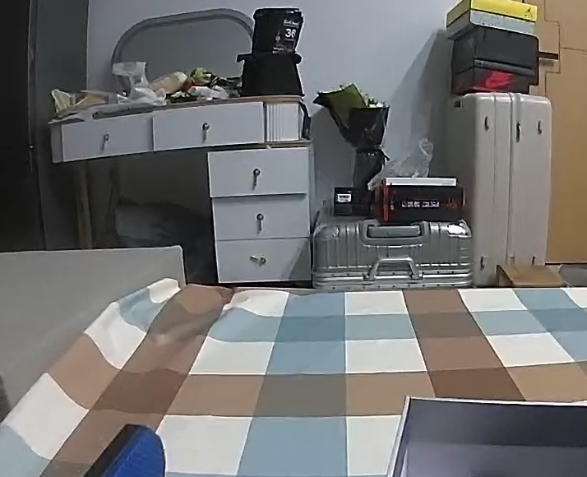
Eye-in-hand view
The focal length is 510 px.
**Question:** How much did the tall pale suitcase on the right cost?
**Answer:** Can't tell from the photo

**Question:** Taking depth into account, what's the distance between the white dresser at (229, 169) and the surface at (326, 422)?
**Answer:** roughly 1.44m

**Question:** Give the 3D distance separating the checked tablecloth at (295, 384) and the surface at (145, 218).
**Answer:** About 1.70m apart.

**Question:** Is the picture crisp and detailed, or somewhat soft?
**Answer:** Somewhat soft, with little fine detail

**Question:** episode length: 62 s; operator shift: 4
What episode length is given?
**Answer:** 62 s

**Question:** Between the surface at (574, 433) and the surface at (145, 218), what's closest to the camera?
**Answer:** The surface at (574, 433) is nearer.

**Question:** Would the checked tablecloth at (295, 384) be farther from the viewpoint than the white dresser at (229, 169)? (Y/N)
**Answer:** N

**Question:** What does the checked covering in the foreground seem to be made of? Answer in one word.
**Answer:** Fabric

